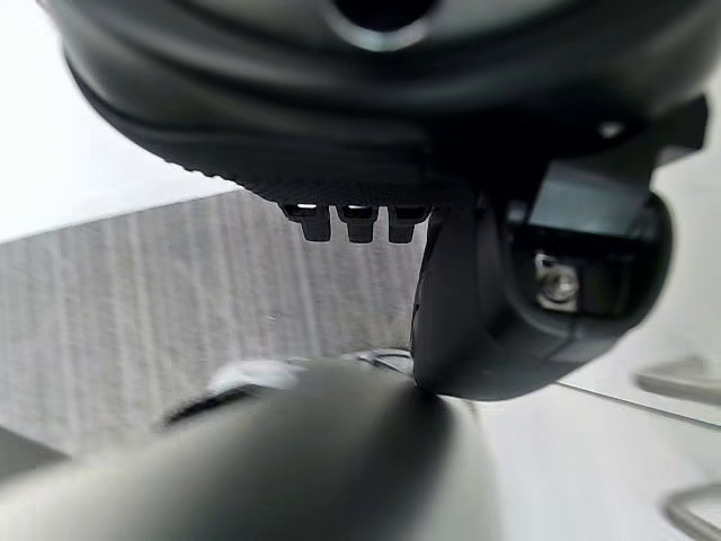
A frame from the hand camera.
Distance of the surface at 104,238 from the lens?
26.6 in
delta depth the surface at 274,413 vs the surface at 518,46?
2.0 in
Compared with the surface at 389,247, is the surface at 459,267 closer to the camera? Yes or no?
yes
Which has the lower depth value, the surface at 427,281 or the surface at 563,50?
the surface at 563,50
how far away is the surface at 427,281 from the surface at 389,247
22.5 in
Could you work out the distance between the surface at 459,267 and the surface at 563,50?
1.3 in
